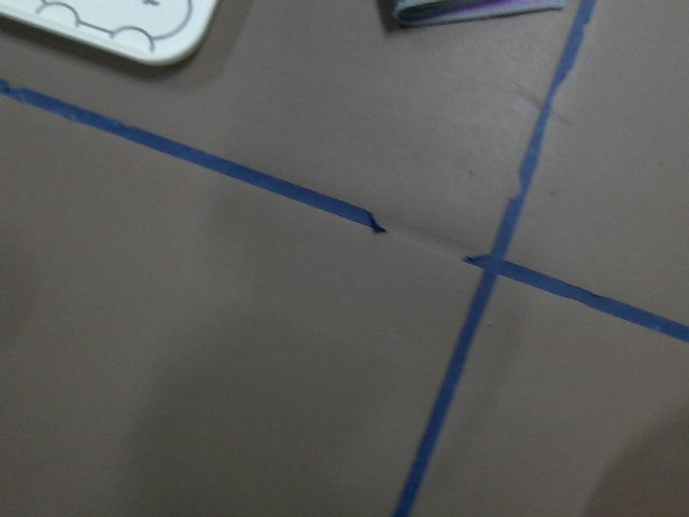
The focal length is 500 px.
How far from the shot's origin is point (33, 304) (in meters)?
0.319

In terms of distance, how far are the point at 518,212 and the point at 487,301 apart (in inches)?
2.41

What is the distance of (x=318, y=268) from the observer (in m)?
0.321

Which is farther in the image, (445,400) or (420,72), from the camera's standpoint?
(420,72)

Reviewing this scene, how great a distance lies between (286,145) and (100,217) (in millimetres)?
130

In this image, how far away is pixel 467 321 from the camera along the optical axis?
0.317 meters

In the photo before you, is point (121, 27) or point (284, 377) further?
point (121, 27)

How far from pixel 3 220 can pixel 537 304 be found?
0.350 metres

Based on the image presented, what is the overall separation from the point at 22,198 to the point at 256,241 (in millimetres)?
157

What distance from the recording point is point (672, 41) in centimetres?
33.6

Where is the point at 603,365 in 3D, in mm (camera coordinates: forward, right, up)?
(314, 163, -69)

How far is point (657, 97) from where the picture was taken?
0.332 meters

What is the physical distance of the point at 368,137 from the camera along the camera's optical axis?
1.080 ft

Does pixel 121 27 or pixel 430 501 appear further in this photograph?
pixel 121 27

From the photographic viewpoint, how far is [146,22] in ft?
1.101

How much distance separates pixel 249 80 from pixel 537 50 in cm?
19.5

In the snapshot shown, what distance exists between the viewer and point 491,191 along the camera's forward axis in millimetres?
325

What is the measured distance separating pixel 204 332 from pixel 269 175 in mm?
110

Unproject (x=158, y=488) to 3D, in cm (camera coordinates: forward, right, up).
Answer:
(30.7, -11.6, -14.3)

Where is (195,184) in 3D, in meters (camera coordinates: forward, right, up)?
(0.326, -0.098, 0.047)

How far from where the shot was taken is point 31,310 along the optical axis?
31.8 cm
